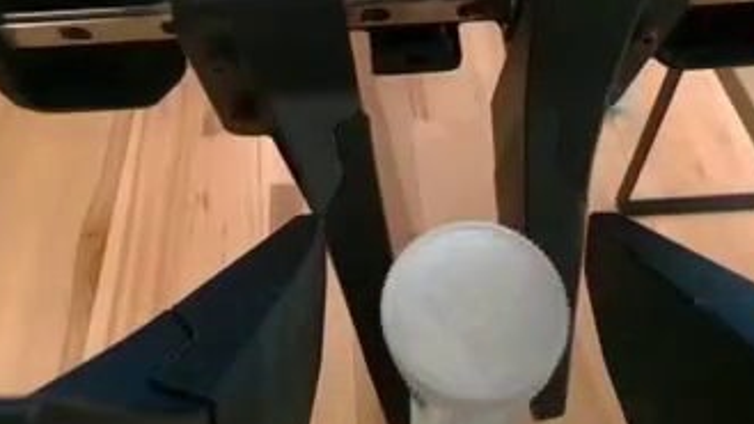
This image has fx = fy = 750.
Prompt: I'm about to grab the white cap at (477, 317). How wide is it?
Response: 25 millimeters.

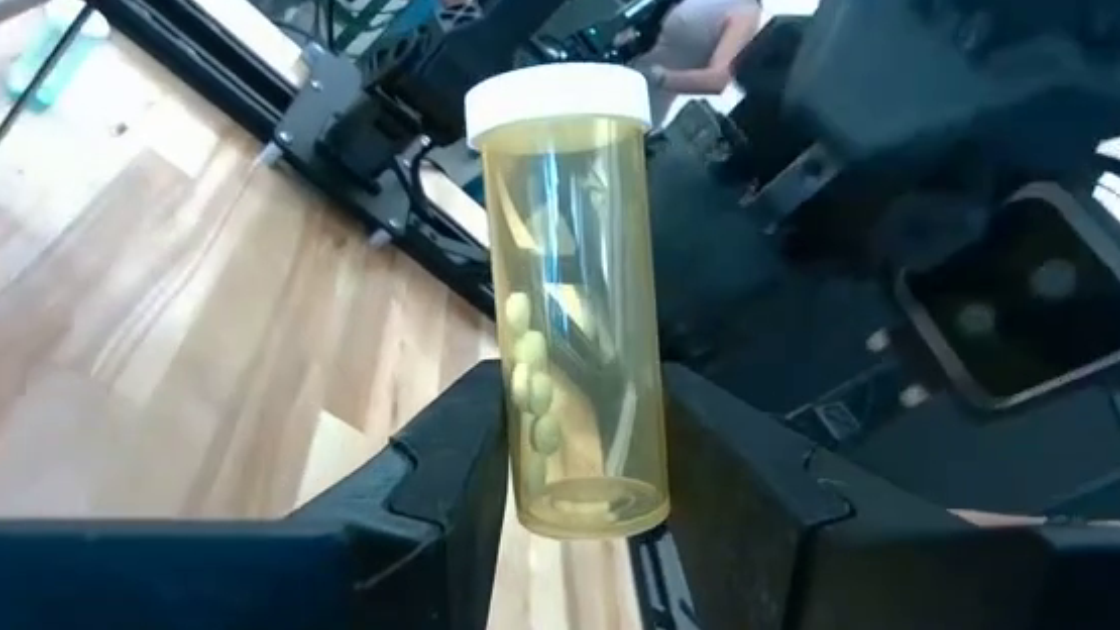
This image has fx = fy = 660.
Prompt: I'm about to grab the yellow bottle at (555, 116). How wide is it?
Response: 24 millimeters.

